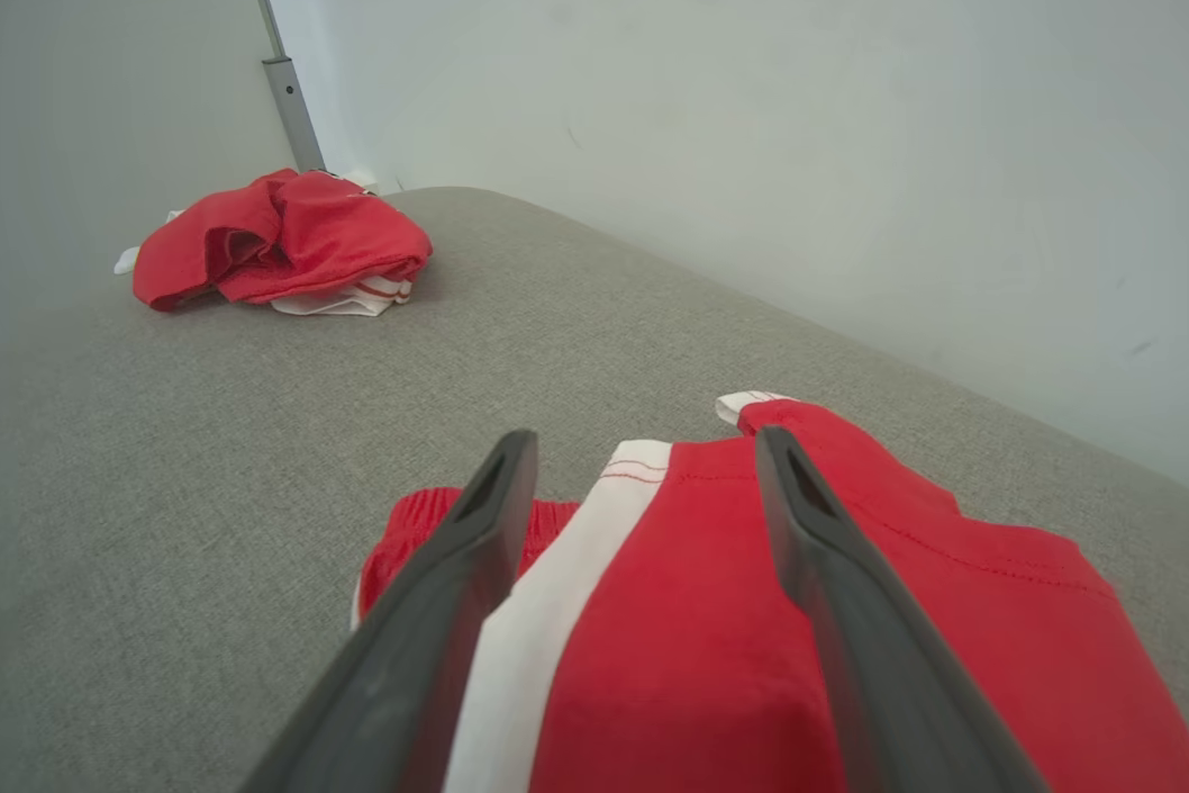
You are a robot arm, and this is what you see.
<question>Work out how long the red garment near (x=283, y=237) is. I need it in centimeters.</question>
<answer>I'd put the red garment near (x=283, y=237) at 15.6 centimeters.</answer>
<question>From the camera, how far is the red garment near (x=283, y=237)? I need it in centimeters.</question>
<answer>Roughly 29.9 centimeters from the viewpoint.</answer>
